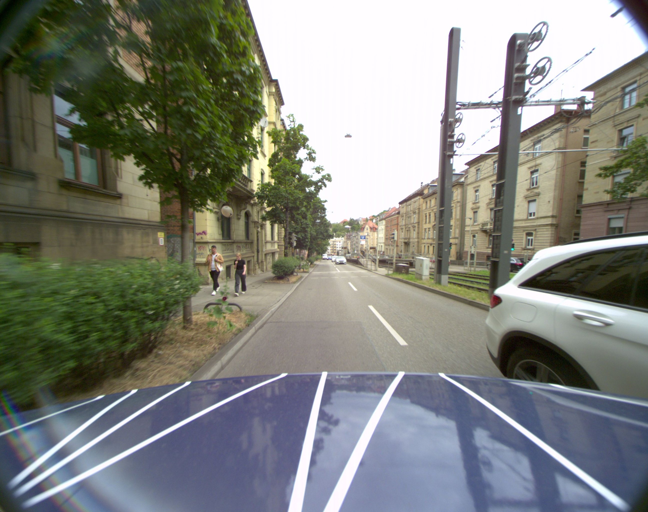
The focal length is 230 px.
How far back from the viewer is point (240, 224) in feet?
45.7

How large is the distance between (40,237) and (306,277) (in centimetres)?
1360

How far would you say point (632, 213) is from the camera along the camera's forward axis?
17237mm

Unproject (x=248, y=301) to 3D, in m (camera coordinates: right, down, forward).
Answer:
(-2.73, 1.55, 8.13)

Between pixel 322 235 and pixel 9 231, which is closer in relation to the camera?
pixel 9 231

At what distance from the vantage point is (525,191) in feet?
87.4

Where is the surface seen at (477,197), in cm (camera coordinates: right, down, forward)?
(2399, -961, 3575)

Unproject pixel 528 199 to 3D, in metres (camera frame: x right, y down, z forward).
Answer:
(23.45, -6.81, 26.27)

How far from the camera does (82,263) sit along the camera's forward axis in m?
5.07

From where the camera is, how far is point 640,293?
4.19 feet

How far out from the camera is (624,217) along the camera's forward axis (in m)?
17.7

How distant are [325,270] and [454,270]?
836 inches

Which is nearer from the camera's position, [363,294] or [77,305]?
[77,305]

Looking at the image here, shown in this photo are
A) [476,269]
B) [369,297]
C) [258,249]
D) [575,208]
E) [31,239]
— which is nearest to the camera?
[476,269]

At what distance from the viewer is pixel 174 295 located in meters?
2.74

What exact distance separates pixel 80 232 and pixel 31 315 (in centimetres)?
461

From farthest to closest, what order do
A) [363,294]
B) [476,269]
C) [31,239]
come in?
[363,294] > [31,239] > [476,269]

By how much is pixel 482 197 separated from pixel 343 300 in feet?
118

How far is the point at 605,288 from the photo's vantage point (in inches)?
59.5

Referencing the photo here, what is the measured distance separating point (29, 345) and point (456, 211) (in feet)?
156

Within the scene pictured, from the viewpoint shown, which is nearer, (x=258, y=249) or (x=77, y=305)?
(x=77, y=305)

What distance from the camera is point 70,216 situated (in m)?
4.68

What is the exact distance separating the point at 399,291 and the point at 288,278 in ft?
21.2
